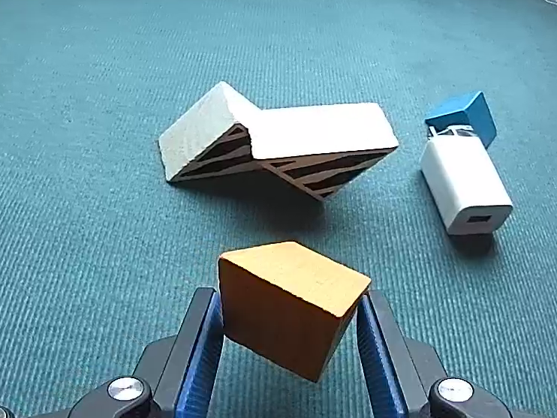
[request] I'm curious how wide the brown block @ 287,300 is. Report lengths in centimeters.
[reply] The brown block @ 287,300: about 3.1 centimeters.
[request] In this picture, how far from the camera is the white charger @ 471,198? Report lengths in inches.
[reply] Around 7.2 inches.
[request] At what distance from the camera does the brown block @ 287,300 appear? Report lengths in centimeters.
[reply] It's 9.8 centimeters away.
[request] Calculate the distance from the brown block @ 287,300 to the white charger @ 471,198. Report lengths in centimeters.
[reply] About 11.5 centimeters.
